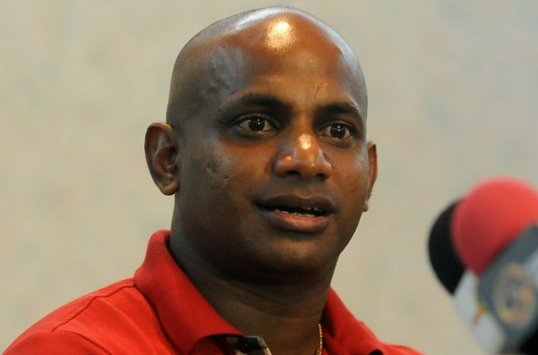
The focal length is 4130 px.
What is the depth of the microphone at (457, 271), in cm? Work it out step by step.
Edges: (445, 207), (495, 354)
Real span across the line of sight ≈ 9.0 cm
Span in pixels = √((495 - 445)² + (354 - 207)²) = 155 px
Distance from the camera = focal length · real span / span in pixels = 4130 · 9.0 / 155 = 239.8 cm
